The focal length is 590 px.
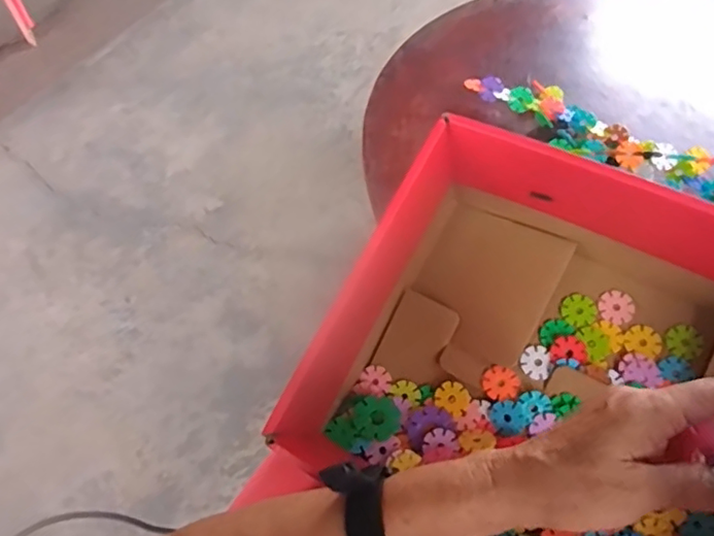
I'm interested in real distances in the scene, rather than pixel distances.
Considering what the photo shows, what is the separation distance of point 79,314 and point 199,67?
78.9 cm

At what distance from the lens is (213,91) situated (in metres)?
1.568

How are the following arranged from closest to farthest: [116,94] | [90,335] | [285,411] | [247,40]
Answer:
[285,411]
[90,335]
[116,94]
[247,40]

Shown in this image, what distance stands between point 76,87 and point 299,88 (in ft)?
1.855

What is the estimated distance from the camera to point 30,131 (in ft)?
4.558

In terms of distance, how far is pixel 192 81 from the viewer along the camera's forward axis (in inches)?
61.85

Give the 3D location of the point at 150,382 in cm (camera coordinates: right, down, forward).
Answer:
(-38.2, 21.3, 109.8)

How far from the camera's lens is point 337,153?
4.661ft

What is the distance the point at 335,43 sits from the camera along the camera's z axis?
165.1 cm

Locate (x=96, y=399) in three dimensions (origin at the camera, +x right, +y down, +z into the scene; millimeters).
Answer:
(-468, 236, 1064)

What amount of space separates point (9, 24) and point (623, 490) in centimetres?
186.2

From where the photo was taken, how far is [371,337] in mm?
577

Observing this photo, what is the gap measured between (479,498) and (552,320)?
0.289 m

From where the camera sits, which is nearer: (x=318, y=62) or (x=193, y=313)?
(x=193, y=313)

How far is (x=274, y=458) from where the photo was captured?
45.0 cm

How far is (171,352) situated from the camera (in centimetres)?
113.8

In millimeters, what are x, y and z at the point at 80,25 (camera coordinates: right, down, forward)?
(-772, -679, 1658)

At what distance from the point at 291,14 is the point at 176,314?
1.017 metres

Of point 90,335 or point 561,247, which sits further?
point 90,335

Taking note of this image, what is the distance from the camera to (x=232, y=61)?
5.355 feet

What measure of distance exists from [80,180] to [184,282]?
1.217ft

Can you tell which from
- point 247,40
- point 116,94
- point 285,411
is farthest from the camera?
point 247,40

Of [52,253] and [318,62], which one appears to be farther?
[318,62]
